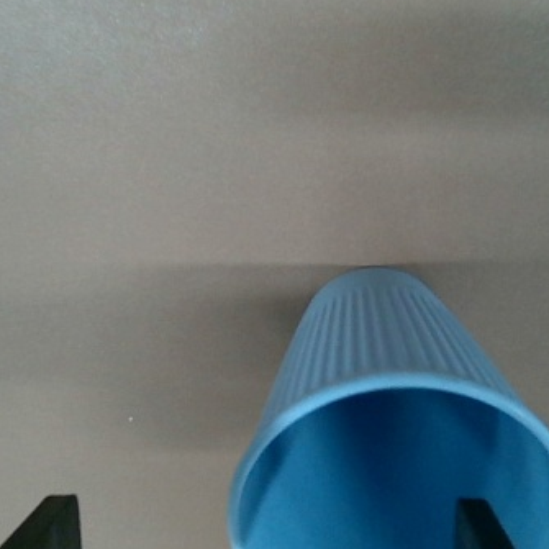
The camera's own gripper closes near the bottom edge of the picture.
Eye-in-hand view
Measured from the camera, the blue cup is 19.6 cm away.
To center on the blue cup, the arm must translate right.
